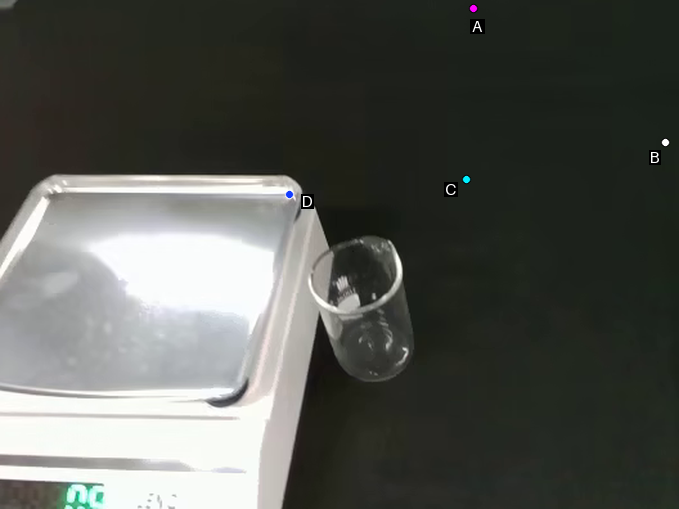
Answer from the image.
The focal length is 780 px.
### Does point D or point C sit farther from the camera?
Point C.

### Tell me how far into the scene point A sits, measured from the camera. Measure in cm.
70.2 centimeters.

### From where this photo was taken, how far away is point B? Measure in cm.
55.7 centimeters.

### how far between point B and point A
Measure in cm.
23.0 centimeters.

